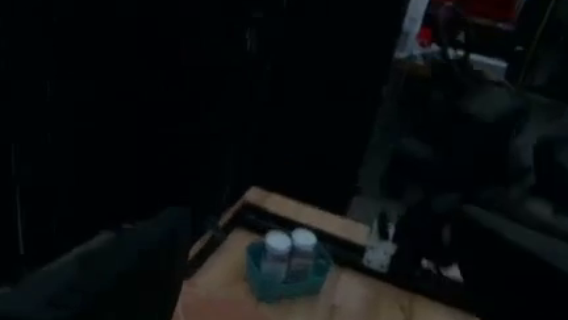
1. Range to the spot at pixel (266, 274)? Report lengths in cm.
The distance between the lens and the spot at pixel (266, 274) is 74.4 cm.
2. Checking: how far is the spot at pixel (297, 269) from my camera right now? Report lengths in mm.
The spot at pixel (297, 269) is at a depth of 768 mm.
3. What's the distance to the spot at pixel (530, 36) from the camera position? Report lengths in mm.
The camera is separated from the spot at pixel (530, 36) by 4753 mm.
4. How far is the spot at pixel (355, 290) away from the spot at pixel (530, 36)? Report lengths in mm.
Measured point to point, the spot at pixel (355, 290) and the spot at pixel (530, 36) are 5017 mm apart.
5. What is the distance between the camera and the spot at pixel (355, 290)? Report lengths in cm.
In this image, the depth of the spot at pixel (355, 290) is roughly 83.4 cm.
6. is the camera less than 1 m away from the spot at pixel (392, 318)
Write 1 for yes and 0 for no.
1
